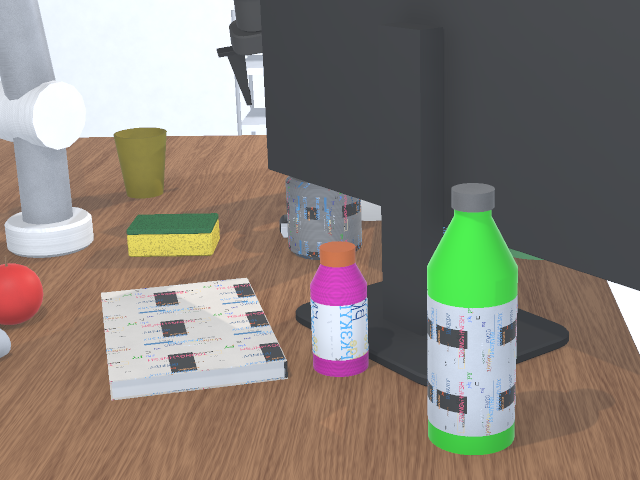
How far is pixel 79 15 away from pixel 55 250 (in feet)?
9.815

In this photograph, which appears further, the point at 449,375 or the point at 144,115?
the point at 144,115

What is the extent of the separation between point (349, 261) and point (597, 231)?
0.205 meters

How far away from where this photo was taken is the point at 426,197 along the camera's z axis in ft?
3.151

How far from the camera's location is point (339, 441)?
834 millimetres

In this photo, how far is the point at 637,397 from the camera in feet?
2.913

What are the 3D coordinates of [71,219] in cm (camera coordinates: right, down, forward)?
(-28.8, -2.4, 129.8)

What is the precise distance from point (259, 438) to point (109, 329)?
23.6 cm

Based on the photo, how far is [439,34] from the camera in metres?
0.927

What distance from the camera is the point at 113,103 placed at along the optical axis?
13.711ft

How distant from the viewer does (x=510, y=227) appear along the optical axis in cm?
91.2

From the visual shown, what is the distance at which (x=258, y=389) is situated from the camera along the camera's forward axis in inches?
36.43

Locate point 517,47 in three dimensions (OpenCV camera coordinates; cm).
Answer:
(15.3, -14.9, 86.5)

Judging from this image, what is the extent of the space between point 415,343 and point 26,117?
52.5 centimetres

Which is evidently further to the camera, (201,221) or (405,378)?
(201,221)

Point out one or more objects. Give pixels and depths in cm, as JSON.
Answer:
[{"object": "book", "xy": [188, 339], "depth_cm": 98.8}, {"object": "cup", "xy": [142, 160], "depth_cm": 148.6}]

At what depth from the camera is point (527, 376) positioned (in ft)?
3.057

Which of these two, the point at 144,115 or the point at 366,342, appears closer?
the point at 366,342
